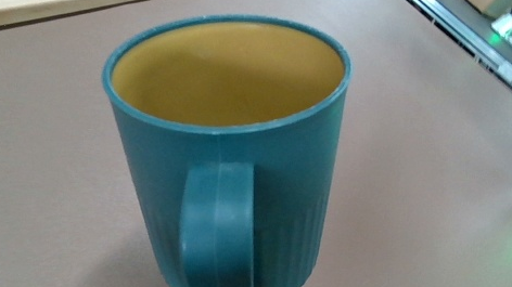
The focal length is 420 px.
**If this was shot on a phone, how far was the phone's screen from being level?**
56°.

